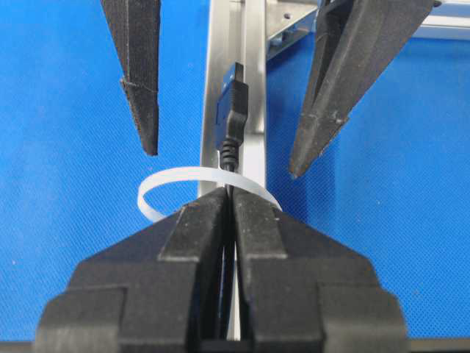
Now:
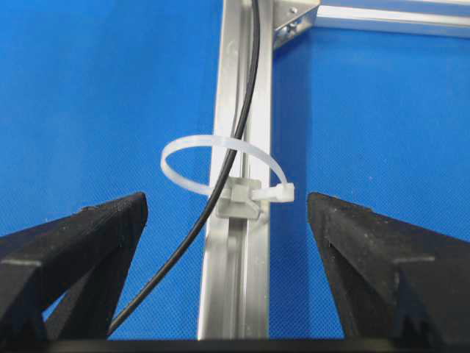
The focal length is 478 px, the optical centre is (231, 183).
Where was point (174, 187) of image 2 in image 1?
hidden
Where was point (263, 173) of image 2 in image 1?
hidden
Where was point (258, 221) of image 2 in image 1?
hidden
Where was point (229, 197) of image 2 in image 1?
hidden
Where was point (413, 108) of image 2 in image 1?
[423, 122]
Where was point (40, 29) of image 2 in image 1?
[7, 40]
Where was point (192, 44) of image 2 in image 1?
[177, 55]
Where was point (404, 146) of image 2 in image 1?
[415, 166]
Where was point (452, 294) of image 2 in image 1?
on the gripper
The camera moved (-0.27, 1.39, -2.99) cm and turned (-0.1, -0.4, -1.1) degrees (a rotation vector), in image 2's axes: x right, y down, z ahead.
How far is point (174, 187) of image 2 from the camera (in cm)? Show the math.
Match in image 1: hidden, so can't triangulate
Depth by eye ≈ 25.6 cm
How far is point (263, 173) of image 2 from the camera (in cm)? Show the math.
Match in image 1: hidden, so can't triangulate
Depth by eye ≈ 22.7 cm
